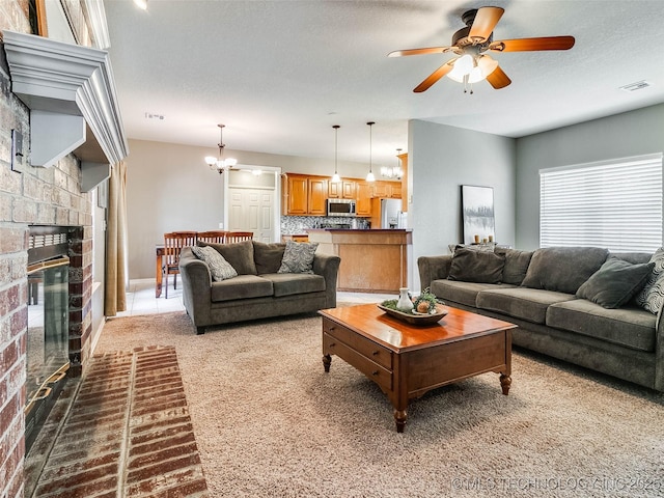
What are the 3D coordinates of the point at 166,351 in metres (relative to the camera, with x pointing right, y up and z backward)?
(-1.35, -0.84, -2.75)

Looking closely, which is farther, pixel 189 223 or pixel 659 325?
pixel 189 223

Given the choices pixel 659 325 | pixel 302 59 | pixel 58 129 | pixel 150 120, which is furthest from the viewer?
pixel 150 120

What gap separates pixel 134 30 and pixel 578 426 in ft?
13.5

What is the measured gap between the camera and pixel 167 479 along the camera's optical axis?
1334mm

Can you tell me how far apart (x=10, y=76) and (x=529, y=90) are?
15.6ft

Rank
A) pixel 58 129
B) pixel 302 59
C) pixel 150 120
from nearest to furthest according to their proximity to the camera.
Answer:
pixel 58 129
pixel 302 59
pixel 150 120

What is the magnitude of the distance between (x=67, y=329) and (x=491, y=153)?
640 cm

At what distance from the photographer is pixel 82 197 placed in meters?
2.23

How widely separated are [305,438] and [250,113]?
14.6 feet

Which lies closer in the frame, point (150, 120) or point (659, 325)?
point (659, 325)

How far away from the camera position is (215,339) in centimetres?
306

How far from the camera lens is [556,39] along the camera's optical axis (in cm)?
229

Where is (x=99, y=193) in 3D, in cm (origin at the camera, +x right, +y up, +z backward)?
(-229, 54, -330)

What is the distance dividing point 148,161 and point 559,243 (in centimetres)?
754

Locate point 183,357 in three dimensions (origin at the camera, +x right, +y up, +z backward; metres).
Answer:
(-1.16, -0.85, -2.63)

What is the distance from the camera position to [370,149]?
23.5 ft

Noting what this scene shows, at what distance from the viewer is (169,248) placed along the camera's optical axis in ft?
16.3

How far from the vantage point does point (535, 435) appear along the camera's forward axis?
1.64 meters

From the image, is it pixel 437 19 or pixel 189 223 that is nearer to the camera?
pixel 437 19

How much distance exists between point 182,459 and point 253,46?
3162 mm

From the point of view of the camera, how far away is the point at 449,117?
5.10 meters

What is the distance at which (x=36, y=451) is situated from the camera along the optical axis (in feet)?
4.81
